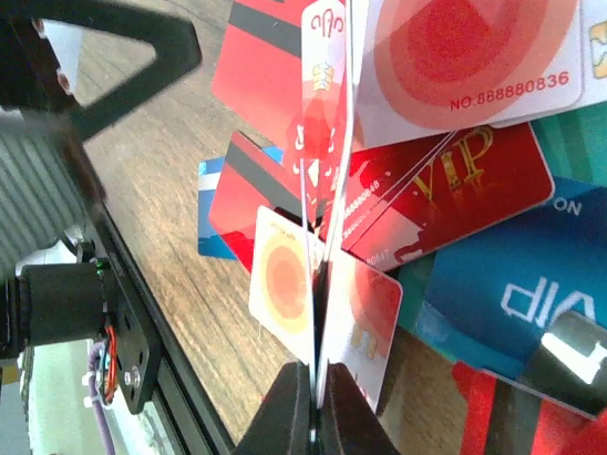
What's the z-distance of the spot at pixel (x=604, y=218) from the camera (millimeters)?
That's 91 mm.
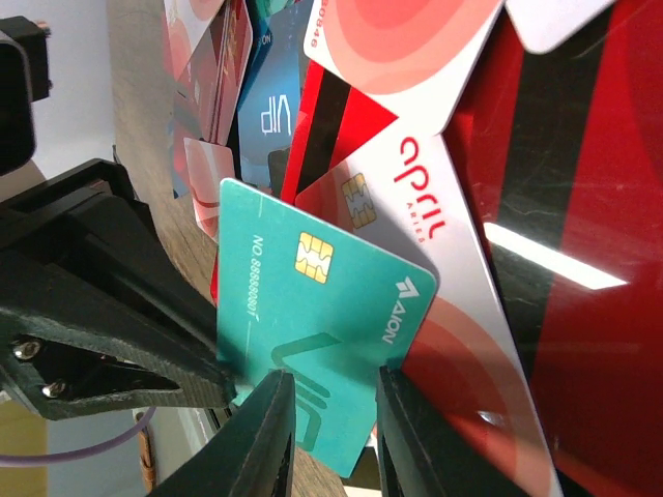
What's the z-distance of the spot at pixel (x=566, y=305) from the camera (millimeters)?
That's 59 mm.
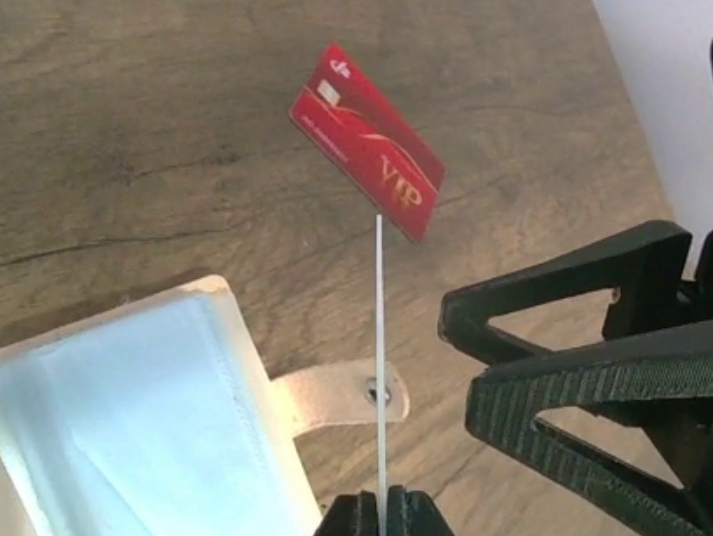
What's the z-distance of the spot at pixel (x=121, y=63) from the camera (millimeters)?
That's 232 mm.
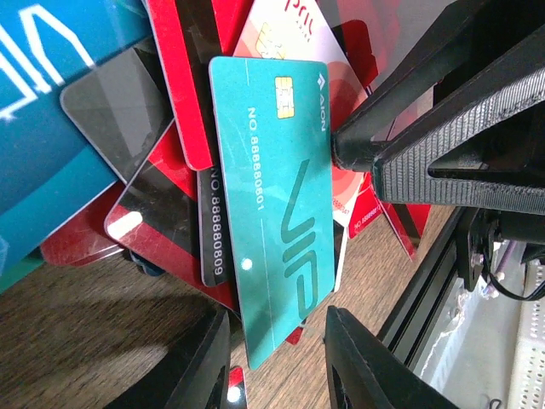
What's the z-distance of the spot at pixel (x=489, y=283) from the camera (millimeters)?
That's 357 mm.
